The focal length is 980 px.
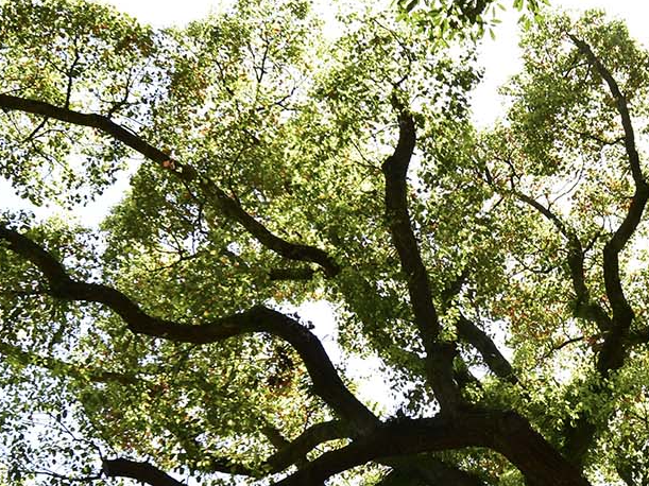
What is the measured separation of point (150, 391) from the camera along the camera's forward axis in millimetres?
11688

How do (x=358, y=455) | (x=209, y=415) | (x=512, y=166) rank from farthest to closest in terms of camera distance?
(x=512, y=166) > (x=209, y=415) > (x=358, y=455)

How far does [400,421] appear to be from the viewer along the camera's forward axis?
9476 mm

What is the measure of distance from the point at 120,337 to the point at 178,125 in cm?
274

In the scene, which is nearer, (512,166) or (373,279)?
(373,279)

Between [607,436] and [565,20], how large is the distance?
24.5ft

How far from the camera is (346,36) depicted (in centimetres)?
1227

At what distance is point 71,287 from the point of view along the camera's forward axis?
10.9 meters

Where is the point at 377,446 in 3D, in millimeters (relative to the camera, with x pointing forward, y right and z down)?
(9279, 510, 1927)

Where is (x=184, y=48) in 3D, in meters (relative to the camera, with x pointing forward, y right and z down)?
(13.28, -1.60, -2.37)

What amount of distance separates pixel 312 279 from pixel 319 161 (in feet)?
5.72

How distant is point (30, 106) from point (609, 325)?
727cm

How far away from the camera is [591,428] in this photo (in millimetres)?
9778

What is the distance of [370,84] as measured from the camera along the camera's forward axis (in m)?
11.9

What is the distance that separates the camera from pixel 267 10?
1359 cm

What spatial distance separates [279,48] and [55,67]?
2630 mm

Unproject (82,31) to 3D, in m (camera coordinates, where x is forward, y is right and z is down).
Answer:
(13.05, -2.72, -2.46)

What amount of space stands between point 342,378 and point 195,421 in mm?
1671

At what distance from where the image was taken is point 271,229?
13134 millimetres

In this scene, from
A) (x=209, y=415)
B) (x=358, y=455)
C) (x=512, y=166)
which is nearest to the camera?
(x=358, y=455)

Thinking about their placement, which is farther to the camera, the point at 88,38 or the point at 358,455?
the point at 88,38

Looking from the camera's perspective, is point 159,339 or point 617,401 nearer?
point 617,401

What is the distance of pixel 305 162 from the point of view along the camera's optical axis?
12383 mm
